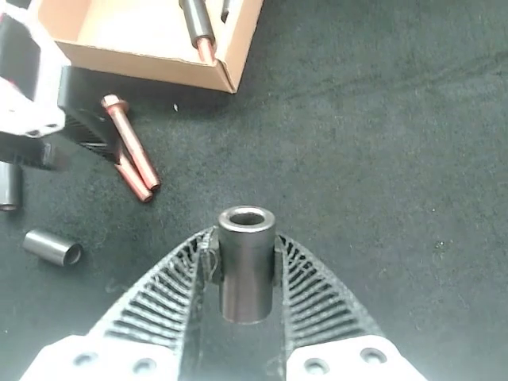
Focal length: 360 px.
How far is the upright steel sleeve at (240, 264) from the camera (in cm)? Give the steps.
Physical span ≈ 1.8 cm
Opposite edges: (221, 265), (274, 263)
Apparent span = √((274 − 221)² + (265 − 263)²) = 53 px
Depth = focal length × physical span ÷ apparent span = 360 × 1.8 ÷ 53 = 12.2 cm
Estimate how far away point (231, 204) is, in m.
0.246
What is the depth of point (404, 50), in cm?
25.0
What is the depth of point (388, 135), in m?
0.237
